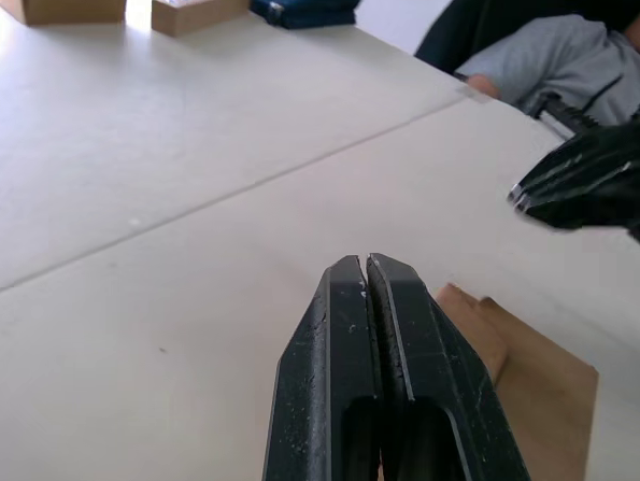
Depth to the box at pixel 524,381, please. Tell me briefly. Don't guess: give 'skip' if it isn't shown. 16.6 cm from the camera.
